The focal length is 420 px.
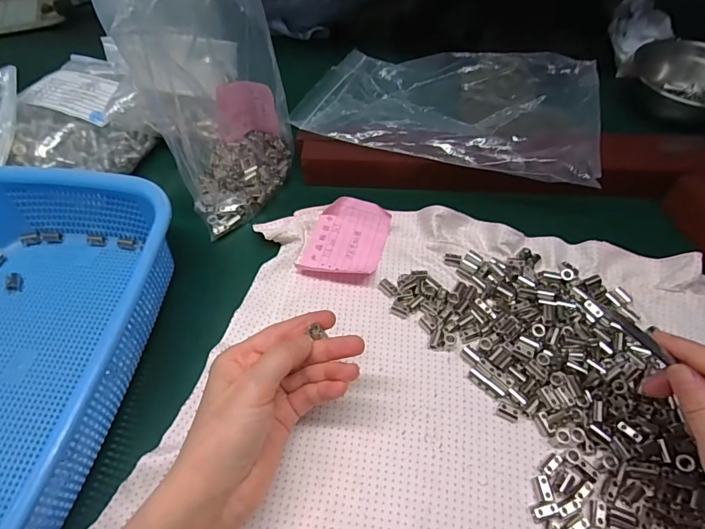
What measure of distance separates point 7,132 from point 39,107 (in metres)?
0.046

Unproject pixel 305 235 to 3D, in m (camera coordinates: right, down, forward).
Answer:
(-0.043, -0.026, 0.382)

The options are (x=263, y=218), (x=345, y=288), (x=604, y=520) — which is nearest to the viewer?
(x=604, y=520)

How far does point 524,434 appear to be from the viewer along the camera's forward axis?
0.969ft

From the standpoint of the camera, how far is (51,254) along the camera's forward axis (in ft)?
1.256

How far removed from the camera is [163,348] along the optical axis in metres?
0.331

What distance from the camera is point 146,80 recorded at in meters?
0.491

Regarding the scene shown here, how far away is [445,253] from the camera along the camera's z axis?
0.378 meters

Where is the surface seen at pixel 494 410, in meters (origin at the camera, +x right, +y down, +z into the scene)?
(0.102, 0.105, 0.303)

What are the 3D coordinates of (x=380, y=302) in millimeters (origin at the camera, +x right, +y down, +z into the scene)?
(24, 32, 356)

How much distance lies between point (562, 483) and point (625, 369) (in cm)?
9.6

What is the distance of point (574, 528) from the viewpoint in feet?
0.841

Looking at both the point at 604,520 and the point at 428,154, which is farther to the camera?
the point at 428,154

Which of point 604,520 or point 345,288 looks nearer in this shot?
point 604,520

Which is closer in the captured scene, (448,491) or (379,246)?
(448,491)

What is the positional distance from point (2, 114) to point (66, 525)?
1.232 ft

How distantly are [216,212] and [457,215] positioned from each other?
22.3 centimetres

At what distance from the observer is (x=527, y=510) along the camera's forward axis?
0.268 meters

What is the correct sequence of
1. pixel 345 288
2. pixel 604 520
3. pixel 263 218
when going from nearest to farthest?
1. pixel 604 520
2. pixel 345 288
3. pixel 263 218

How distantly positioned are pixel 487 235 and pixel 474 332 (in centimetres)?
10.0

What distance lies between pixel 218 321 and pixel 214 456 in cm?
15.3

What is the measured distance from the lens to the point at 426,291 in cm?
35.2

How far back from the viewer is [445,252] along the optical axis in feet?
1.243
